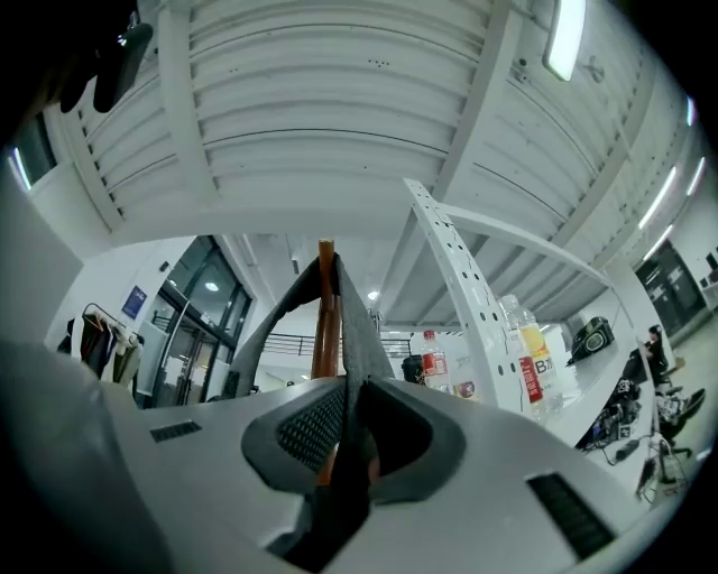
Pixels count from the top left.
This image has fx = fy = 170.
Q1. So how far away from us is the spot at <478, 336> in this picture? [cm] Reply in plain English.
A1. The distance between the lens and the spot at <478, 336> is 15.3 centimeters.

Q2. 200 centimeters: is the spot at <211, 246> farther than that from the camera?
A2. Yes

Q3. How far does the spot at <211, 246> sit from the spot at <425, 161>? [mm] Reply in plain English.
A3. The distance of the spot at <425, 161> from the spot at <211, 246> is about 4613 millimeters.

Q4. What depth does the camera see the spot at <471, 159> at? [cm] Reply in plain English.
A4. The camera is separated from the spot at <471, 159> by 84.5 centimeters.

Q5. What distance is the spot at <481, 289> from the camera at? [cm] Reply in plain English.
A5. The spot at <481, 289> has a depth from the camera of 19.0 centimeters.

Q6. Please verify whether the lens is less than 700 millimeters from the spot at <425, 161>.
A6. No

